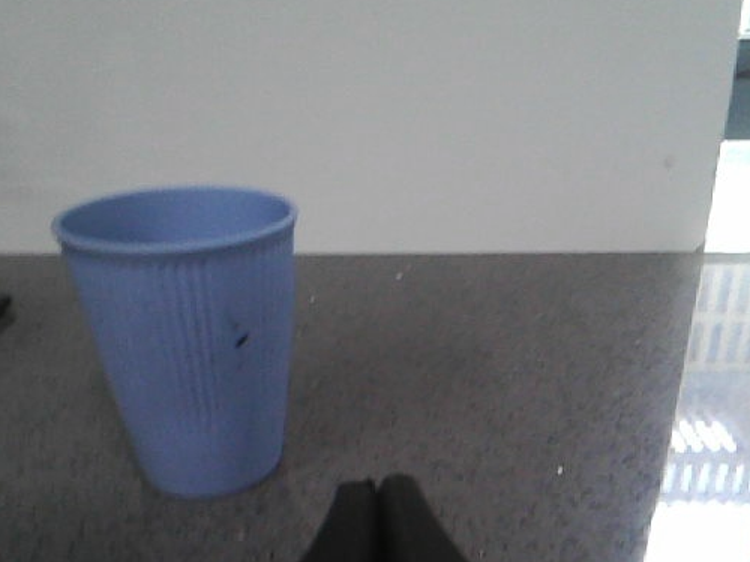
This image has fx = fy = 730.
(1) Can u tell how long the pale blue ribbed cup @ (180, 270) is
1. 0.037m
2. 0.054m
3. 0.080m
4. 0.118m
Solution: 4.
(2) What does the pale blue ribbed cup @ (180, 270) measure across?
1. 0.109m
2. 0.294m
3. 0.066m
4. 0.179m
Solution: 3.
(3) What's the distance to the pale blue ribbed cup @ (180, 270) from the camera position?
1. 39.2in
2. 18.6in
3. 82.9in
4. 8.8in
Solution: 4.
